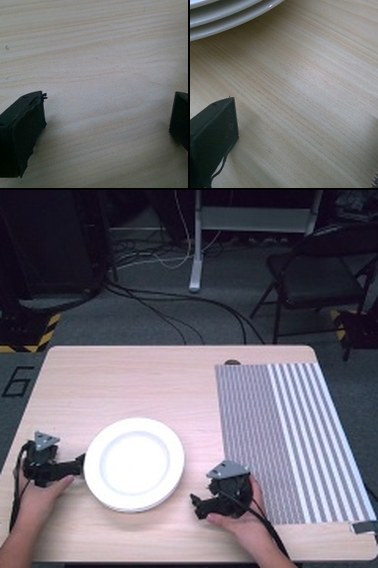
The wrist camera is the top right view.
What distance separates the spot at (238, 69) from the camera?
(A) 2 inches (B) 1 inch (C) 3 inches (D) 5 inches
D
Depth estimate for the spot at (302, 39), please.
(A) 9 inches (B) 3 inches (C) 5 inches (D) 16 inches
C
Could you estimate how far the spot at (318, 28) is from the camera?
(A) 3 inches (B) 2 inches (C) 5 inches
C
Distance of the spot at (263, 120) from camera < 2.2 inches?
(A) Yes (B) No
B
